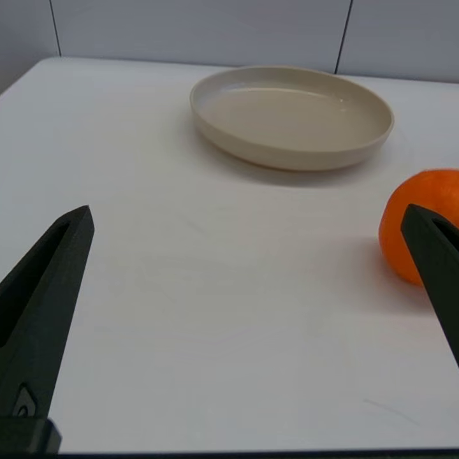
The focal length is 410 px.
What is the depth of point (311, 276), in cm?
28.8
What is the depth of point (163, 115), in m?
0.47
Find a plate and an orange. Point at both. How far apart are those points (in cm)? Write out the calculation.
Plate: at (296, 120), depth ≈ 45.9 cm
Orange: at (447, 190), depth ≈ 25.0 cm
Difference in the image plane ≈ 11.5 cm
Depth difference = 45.9 - 25.0 = 20.9 cm
Distance = sqrt(difference in the image plane^2 + depth difference^2) = sqrt(11.5^2 + 20.9^2) = 23.9 cm
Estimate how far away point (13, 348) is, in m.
0.07
